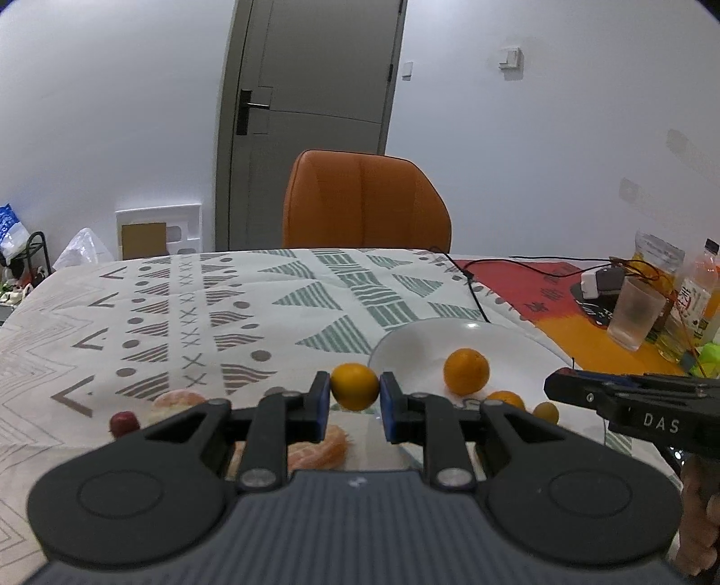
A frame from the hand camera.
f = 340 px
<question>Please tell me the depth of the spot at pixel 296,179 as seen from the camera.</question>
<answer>69.6 centimetres</answer>
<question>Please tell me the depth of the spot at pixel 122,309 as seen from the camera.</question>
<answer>31.3 centimetres</answer>
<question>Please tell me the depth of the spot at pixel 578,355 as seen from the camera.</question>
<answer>37.4 centimetres</answer>
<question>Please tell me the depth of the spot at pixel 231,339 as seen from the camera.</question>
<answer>29.9 centimetres</answer>
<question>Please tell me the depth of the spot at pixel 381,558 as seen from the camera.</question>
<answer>3.9 centimetres</answer>
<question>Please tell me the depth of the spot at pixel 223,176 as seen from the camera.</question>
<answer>146.2 centimetres</answer>
